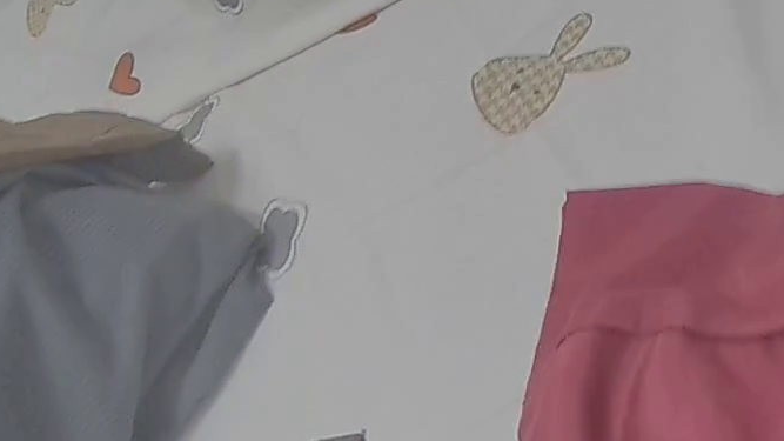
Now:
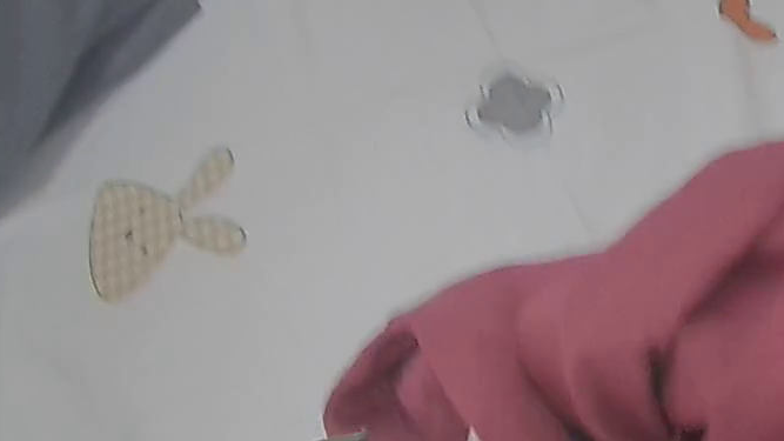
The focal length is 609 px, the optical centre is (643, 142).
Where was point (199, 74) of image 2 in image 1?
[281, 391]
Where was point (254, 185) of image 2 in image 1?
out of view
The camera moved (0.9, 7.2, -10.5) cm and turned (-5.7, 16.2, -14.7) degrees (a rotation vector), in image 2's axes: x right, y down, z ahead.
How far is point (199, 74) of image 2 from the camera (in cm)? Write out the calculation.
Match in image 1: (281, 391)
Lens distortion: too large to triangulate
Estimated depth ≈ 28.2 cm
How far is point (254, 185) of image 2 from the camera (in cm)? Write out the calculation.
Match in image 1: out of view, so can't triangulate
Estimated depth ≈ 25.1 cm
